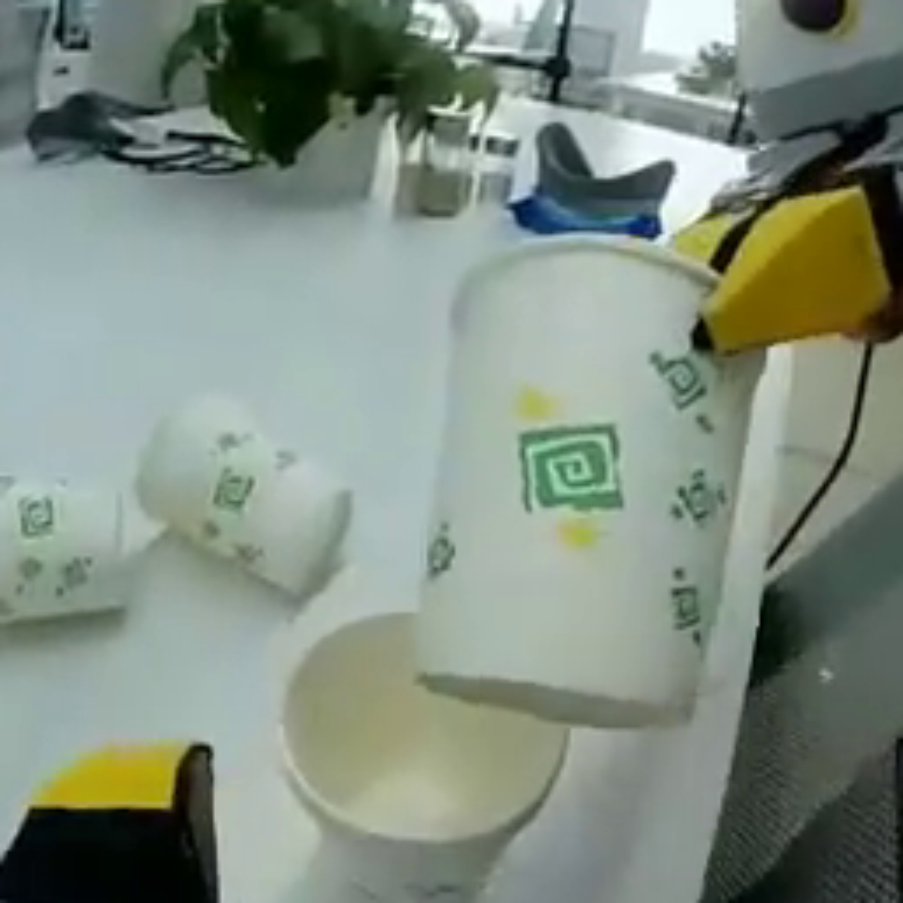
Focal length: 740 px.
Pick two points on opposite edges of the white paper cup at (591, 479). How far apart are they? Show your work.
Real span ≈ 5.5 cm
Opposite edges: (442, 453), (731, 505)
Span in pixels = √((731 - 442)² + (505 - 453)²) = 294 px
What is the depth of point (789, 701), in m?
0.336
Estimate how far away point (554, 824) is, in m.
0.239
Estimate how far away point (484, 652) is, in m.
0.115
